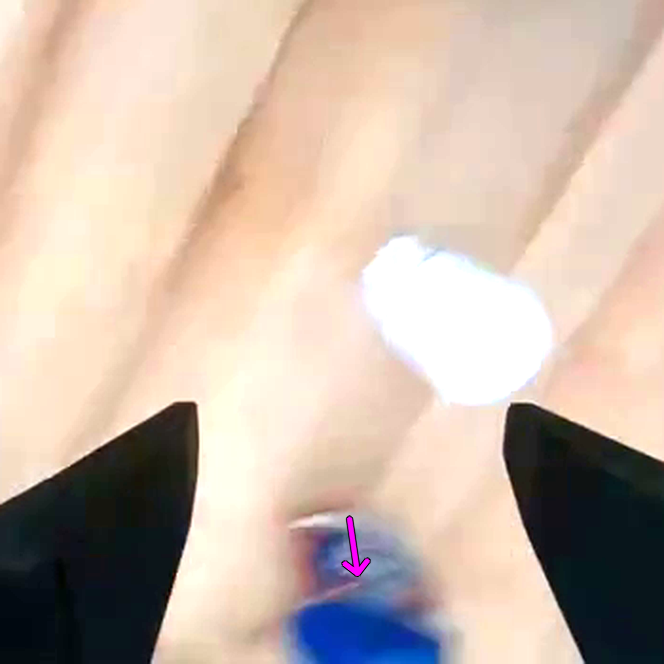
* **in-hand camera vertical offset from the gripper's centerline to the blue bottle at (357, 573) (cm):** down 13.7
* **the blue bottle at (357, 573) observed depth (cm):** 26.9
